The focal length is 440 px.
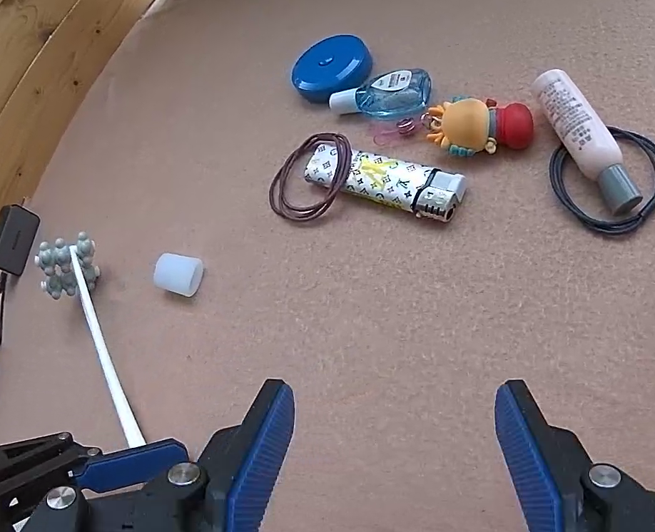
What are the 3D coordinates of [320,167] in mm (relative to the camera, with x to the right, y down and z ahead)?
(-4, -49, 218)

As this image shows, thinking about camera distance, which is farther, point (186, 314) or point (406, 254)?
point (186, 314)

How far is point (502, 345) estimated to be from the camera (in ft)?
0.518

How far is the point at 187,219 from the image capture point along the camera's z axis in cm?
26.9

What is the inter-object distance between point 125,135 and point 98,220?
3.35 inches

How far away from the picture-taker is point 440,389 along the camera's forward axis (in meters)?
0.163

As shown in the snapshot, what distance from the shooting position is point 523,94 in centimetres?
19.2

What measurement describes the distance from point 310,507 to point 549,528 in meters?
0.132

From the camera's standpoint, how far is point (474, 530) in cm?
13.7

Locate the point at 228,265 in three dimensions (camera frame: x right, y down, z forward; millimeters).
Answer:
(-54, 0, 237)

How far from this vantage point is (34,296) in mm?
349

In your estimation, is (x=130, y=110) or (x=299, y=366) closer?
(x=299, y=366)

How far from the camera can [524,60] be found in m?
0.199

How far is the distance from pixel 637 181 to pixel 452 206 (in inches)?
3.31

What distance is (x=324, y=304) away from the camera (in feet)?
0.659

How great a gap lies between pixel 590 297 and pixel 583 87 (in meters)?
0.109

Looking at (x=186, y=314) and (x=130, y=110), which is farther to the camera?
(x=130, y=110)
